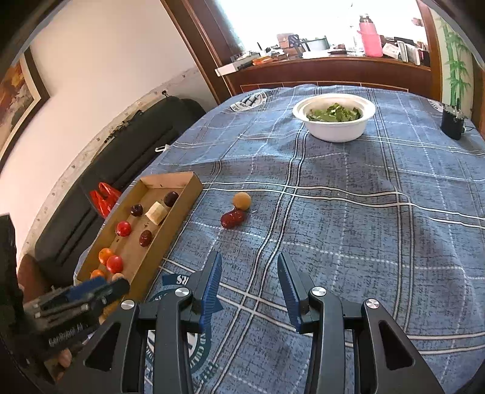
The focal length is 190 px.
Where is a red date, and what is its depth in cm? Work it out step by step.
Pixel: (231, 219)
Edges: (221, 224), (245, 213)
Span in pixels = sqrt((245 - 221)**2 + (224 - 213)**2) = 26 px
Actual span ~ 3.5 cm
Distance from the camera = focal length * actual span / span in pixels = 190 * 3.5 / 26 = 25.6 cm
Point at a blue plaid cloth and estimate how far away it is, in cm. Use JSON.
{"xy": [381, 215], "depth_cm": 17.5}
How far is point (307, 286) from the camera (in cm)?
8.4
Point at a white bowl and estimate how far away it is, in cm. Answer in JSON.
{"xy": [332, 131], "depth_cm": 25.2}
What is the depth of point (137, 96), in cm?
109.8
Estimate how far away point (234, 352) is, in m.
0.143
